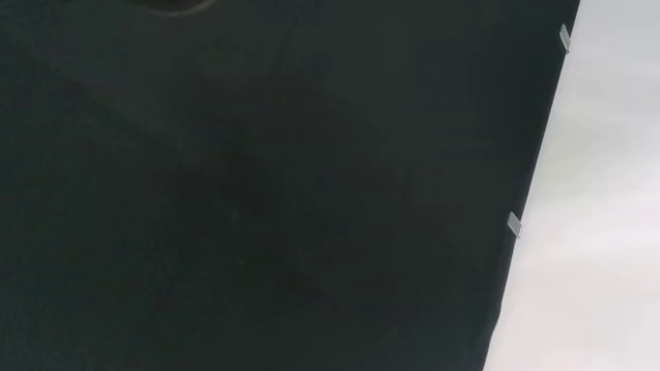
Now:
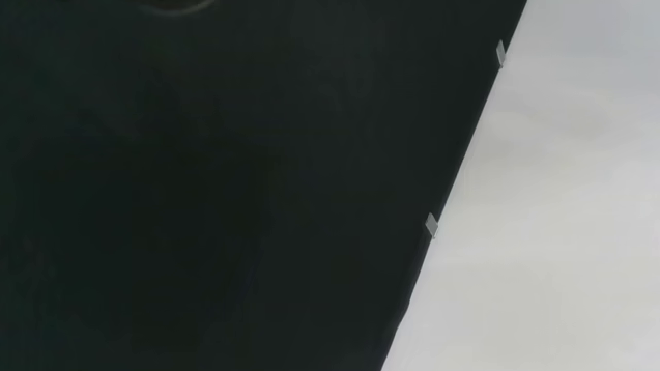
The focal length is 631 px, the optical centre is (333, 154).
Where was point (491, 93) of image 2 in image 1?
[560, 82]
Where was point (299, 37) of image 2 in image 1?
[353, 47]
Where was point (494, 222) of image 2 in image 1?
[581, 214]
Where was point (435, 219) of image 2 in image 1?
[517, 217]
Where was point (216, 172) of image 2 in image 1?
[285, 190]
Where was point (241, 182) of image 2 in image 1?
[312, 198]
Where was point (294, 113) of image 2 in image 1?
[357, 123]
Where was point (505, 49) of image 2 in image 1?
[568, 33]
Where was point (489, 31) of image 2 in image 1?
[549, 18]
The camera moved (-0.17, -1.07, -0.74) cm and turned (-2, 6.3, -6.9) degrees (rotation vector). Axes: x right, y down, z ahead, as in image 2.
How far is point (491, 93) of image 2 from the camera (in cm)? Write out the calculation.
In image 1: (560, 82)
Lens distortion: small
Without the rotation = (560, 82) rotated by (2, -6.3, 6.9) degrees = (493, 85)
Parallax in y = 85 - 93 = -8 px, too small to triangulate
Estimated depth ~ 95.2 cm
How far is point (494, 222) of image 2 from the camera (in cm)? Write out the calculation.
In image 1: (581, 214)
Lens distortion: small
Without the rotation = (581, 214) rotated by (2, -6.3, 6.9) degrees = (496, 214)
Parallax in y = 214 - 222 = -8 px, too small to triangulate
Estimated depth ~ 84.6 cm
